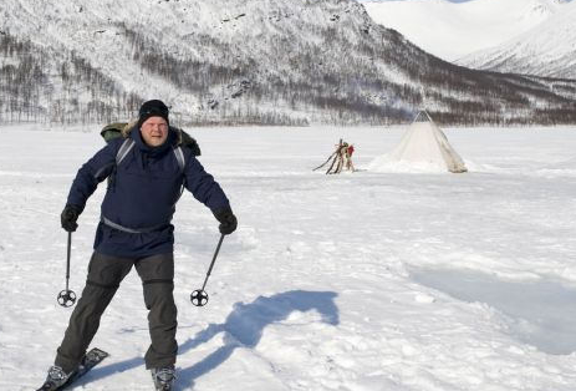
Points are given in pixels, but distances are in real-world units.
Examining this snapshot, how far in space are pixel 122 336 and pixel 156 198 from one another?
1.80 m

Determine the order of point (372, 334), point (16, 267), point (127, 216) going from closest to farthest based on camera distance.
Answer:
point (127, 216)
point (372, 334)
point (16, 267)

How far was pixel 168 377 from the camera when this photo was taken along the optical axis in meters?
4.36

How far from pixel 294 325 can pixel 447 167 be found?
63.9ft

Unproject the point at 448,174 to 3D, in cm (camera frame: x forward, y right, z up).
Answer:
(2365, 570, 74)

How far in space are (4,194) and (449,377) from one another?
14.5 m

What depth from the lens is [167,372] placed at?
172 inches

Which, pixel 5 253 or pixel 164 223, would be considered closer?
pixel 164 223

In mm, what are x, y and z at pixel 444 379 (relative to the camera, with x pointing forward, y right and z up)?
(4926, 1149, -1350)

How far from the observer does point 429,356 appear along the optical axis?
533cm

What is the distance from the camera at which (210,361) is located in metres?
5.20

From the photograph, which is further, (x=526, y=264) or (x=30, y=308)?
(x=526, y=264)

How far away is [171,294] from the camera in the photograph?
4.49 metres

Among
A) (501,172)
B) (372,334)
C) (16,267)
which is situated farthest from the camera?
(501,172)

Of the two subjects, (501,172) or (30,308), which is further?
(501,172)

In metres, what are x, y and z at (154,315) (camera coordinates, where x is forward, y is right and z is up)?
(4.45, -0.91, -0.82)

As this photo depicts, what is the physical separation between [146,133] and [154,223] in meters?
0.62

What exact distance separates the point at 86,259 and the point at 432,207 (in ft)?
28.1

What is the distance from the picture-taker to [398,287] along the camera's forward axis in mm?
7683

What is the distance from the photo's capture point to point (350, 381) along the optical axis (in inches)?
189

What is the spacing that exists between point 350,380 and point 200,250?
5.35 meters

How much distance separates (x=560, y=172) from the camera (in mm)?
26332

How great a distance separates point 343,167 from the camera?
2835 cm
